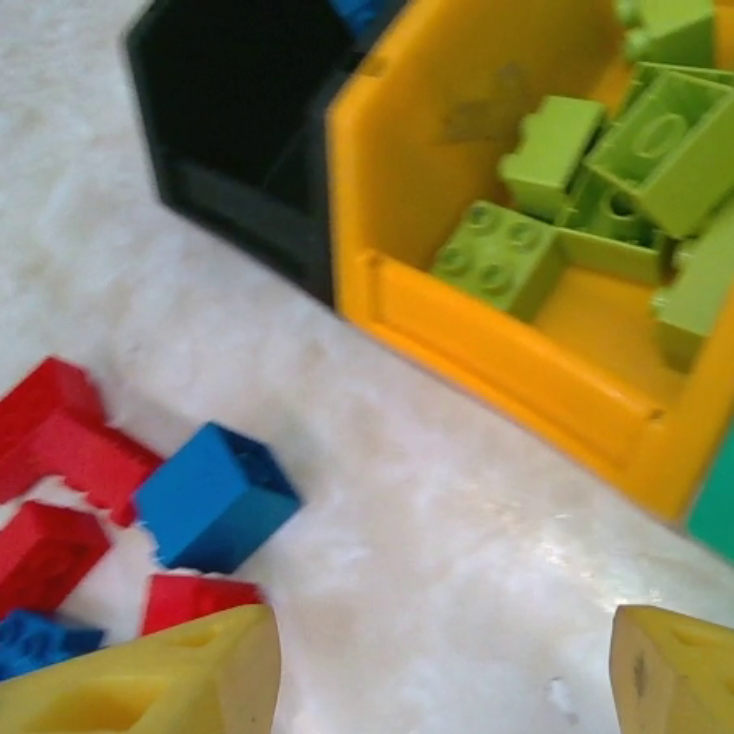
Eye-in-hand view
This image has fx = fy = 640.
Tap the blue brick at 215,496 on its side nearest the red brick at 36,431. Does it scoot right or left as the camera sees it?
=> right
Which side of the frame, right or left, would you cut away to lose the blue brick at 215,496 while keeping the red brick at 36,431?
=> right
